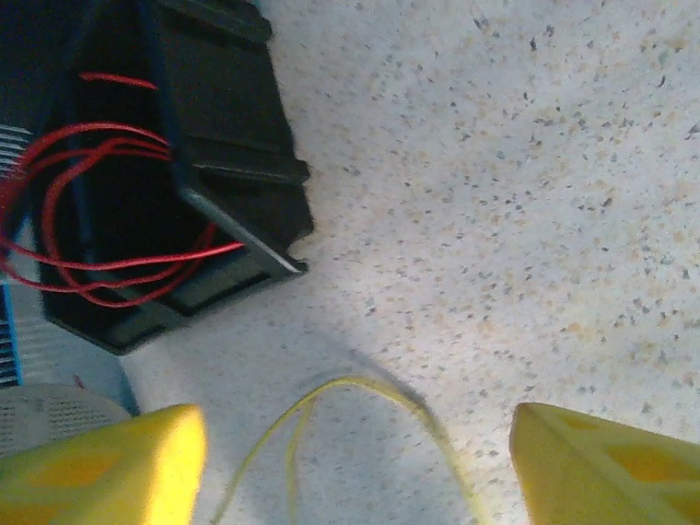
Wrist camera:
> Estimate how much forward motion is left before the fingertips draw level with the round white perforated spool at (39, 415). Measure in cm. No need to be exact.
18 cm
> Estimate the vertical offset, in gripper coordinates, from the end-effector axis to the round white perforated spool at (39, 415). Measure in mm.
185 mm down
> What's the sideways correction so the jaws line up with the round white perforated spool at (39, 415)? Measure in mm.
253 mm to the left
